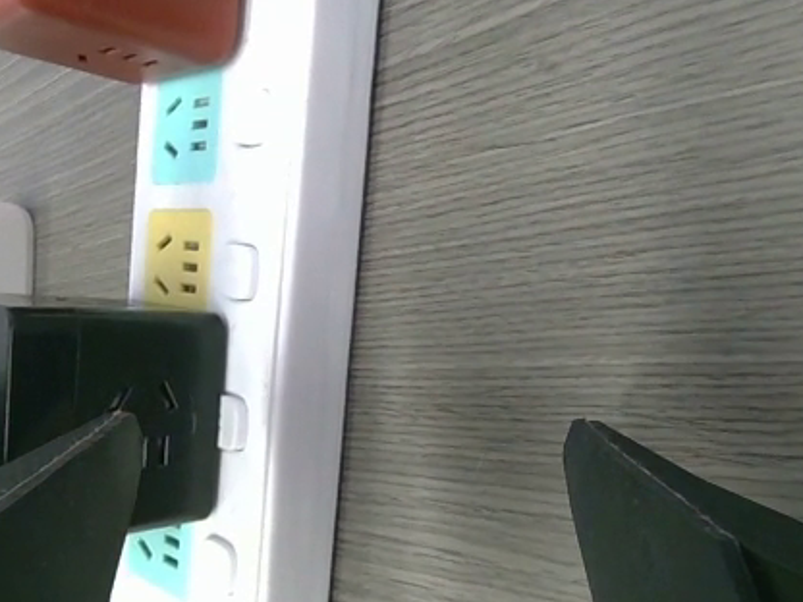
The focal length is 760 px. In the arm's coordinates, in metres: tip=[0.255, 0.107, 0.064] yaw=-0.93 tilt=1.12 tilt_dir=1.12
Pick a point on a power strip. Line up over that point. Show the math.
Power strip: pixel (251, 145)
Spot straight below the gripper: (497, 423)
Gap right in the image ≈ -0.056 m
Gap up in the image ≈ 0.073 m
Image right, in the arm's axes = (cos(yaw), sin(yaw)) = (cos(-0.93), sin(-0.93)) = (0.598, -0.802)
Image up, in the arm's axes = (-sin(yaw), cos(yaw)) = (0.802, 0.598)
Move = gap right * image right + gap up * image up = -0.056 * (0.598, -0.802) + 0.073 * (0.802, 0.598) = (0.025, 0.089) m
New position = tip + move = (0.255, 0.107) + (0.025, 0.089) = (0.280, 0.196) m
Distance to move = sqrt(0.025^2 + 0.089^2) = 0.092 m
Lined up before the move (within 0.02 m)? 0.092 >= 0.02, so no
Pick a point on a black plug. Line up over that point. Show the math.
Black plug: pixel (24, 367)
Spot straight below the gripper: (497, 423)
Gap right in the image ≈ -0.067 m
Gap up in the image ≈ 0.012 m
Image right, in the arm's axes = (cos(yaw), sin(yaw)) = (cos(-0.93), sin(-0.93)) = (0.598, -0.802)
Image up, in the arm's axes = (-sin(yaw), cos(yaw)) = (0.802, 0.598)
Move = gap right * image right + gap up * image up = -0.067 * (0.598, -0.802) + 0.012 * (0.802, 0.598) = (-0.030, 0.061) m
New position = tip + move = (0.255, 0.107) + (-0.030, 0.061) = (0.225, 0.168) m
Distance to move = sqrt((-0.030)^2 + 0.061^2) = 0.068 m
Lined up before the move (within 0.02 m)? 0.068 >= 0.02, so no
